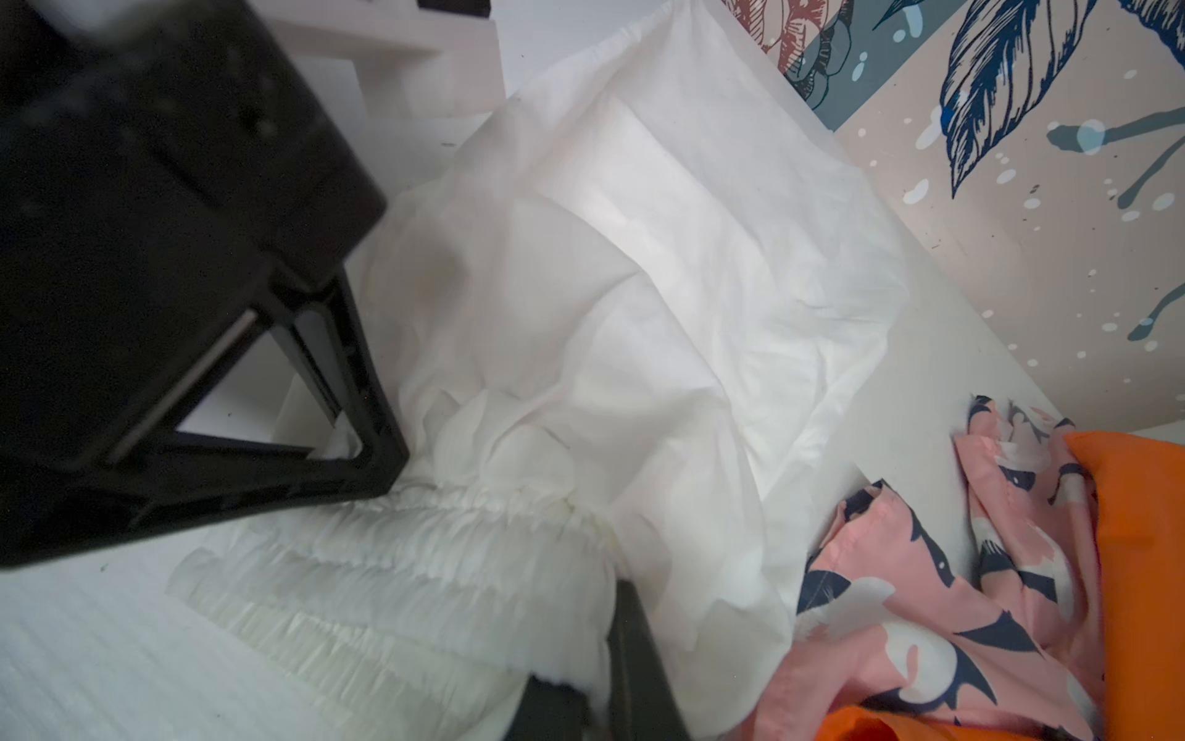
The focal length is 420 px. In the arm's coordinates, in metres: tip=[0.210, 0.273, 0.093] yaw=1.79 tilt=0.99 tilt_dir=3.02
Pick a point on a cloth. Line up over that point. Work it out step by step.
Cloth: pixel (907, 641)
Spot straight below the gripper: (500, 591)
Error right in the picture ≈ 0.212 m
Error up in the picture ≈ -0.022 m
Picture right, in the arm's axes = (cos(yaw), sin(yaw)) = (cos(1.79), sin(1.79)) = (-0.217, 0.976)
Picture up, in the arm's axes = (-sin(yaw), cos(yaw)) = (-0.976, -0.217)
Move = error right * picture right + error up * picture up = 0.212 * (-0.217, 0.976) + (-0.022) * (-0.976, -0.217) = (-0.025, 0.212) m
New position = tip + move = (0.210, 0.273) + (-0.025, 0.212) = (0.185, 0.485) m
Distance to move = sqrt((-0.025)^2 + 0.212^2) = 0.213 m
Already lined up (within 0.02 m)? 0.213 >= 0.02, so no
